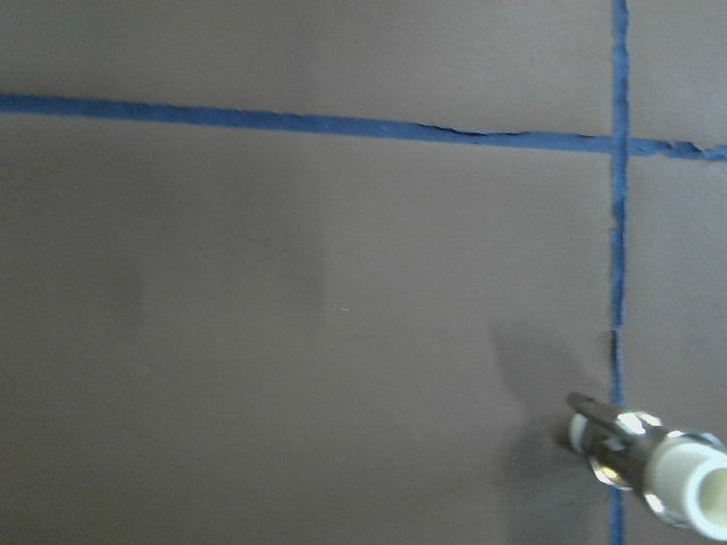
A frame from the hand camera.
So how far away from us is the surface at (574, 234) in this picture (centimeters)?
30 centimeters.
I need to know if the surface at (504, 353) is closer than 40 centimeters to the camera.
Yes.
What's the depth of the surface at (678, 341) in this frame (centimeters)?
30 centimeters.
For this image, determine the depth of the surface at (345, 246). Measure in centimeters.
29 centimeters.
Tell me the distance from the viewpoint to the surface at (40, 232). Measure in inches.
11 inches.
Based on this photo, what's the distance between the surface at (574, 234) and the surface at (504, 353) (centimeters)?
8 centimeters.
